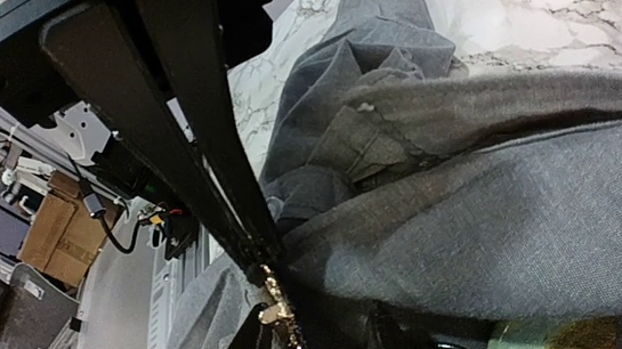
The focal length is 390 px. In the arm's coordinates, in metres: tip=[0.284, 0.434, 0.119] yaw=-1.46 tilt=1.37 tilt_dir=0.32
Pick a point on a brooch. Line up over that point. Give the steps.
Brooch: pixel (277, 308)
Where the gripper would land: (334, 323)
Error right in the image: about 0.006 m, ignoring height (the point only appears left of the landing spot because of the viewpoint)
Error up in the image: about -0.003 m
Image right, in the arm's axes = (cos(yaw), sin(yaw)) = (cos(-1.46), sin(-1.46)) = (0.111, -0.994)
Image up, in the arm's axes = (-sin(yaw), cos(yaw)) = (0.994, 0.111)
Move = error right * image right + error up * image up = 0.006 * (0.111, -0.994) + (-0.003) * (0.994, 0.111) = (-0.002, -0.006) m
Target = tip + move = (0.284, 0.434) + (-0.002, -0.006) = (0.282, 0.428) m
Length of the move = sqrt((-0.002)^2 + (-0.006)^2) = 0.006 m
Lined up already (within 0.02 m)? 0.006 < 0.02, so yes
